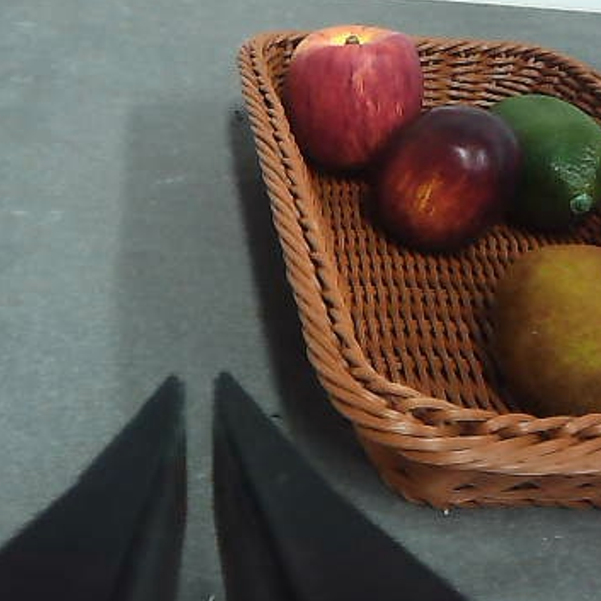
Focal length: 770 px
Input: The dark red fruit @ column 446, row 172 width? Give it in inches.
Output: About 2.2 inches
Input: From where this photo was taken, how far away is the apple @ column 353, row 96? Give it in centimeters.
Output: About 36.4 centimeters
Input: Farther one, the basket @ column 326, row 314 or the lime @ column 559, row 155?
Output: The lime
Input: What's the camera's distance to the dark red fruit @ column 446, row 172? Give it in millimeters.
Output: About 321 millimeters
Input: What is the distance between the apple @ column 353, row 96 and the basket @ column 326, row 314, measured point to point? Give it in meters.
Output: About 0.165 meters
